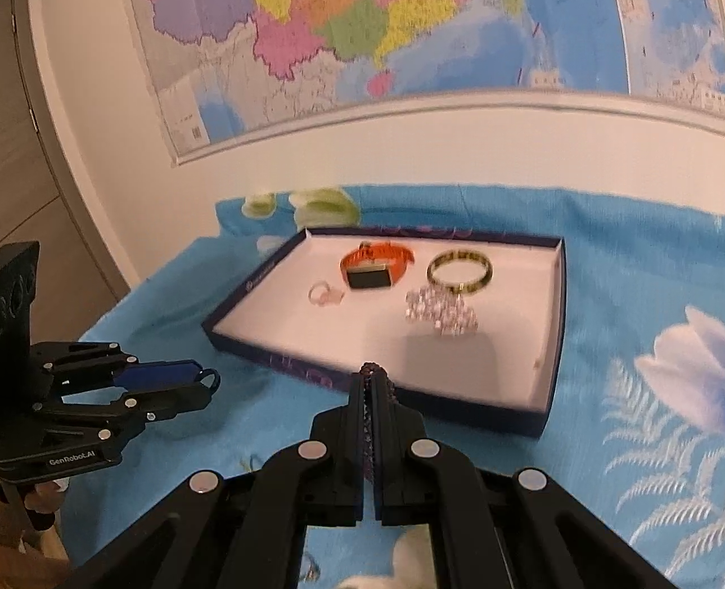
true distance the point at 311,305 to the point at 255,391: 0.105 m
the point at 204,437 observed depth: 0.234 m
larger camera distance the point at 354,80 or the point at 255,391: The point at 354,80
